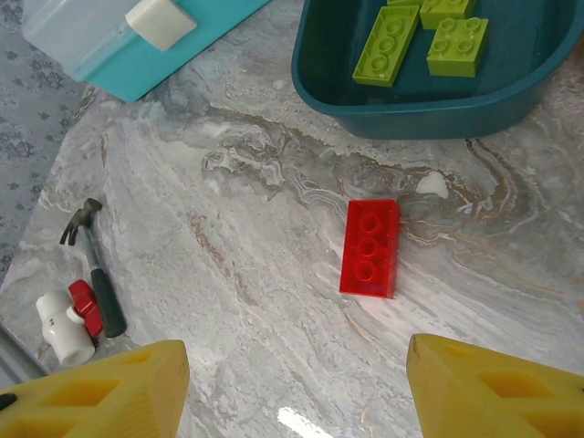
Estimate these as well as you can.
Seen through the back of a slide of this image, which side holds the dark teal tub located at (534, 32), right or left?
left
Which side of the red lego located at (371, 234) do I put my fingers on to slide it farther from the gripper, left or right, in the camera view?
left
If the dark teal tub located at (534, 32) were pushed to the left in the image, would it end up nearer the photo's centre?
yes
